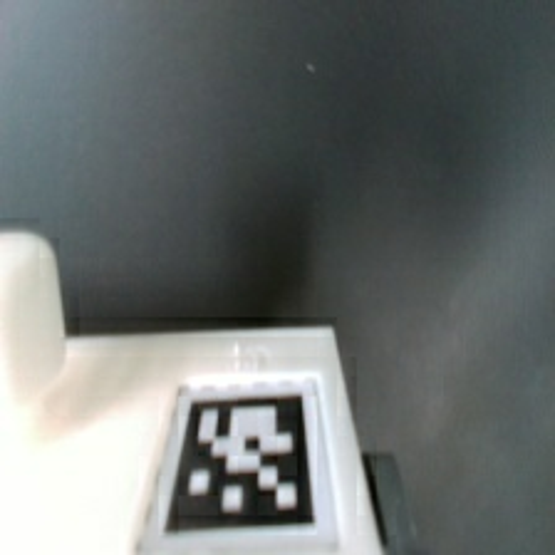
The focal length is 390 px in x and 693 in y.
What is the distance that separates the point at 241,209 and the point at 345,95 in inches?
1.24

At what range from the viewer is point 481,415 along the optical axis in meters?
0.114

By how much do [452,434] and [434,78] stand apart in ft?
0.192

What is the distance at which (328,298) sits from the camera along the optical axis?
0.109 metres

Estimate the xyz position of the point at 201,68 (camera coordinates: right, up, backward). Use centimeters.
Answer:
(-2.0, 2.9, -9.8)

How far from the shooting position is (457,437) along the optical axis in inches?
4.57

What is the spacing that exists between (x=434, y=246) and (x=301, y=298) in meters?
0.037

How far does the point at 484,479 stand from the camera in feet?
0.389

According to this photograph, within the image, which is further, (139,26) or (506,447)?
(506,447)

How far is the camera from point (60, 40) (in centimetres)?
9.7

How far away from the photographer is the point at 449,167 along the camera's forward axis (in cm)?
10.1

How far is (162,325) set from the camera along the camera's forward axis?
0.111m

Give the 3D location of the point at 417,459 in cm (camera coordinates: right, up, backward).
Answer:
(4.1, -3.1, -11.8)

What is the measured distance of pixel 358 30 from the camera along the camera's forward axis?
95mm

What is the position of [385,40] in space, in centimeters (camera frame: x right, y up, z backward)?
(2.5, 3.2, -9.6)

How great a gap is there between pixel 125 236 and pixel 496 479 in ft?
0.379

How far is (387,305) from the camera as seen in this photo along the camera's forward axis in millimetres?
109

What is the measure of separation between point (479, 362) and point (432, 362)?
0.043ft

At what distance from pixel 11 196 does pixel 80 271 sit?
0.021 m
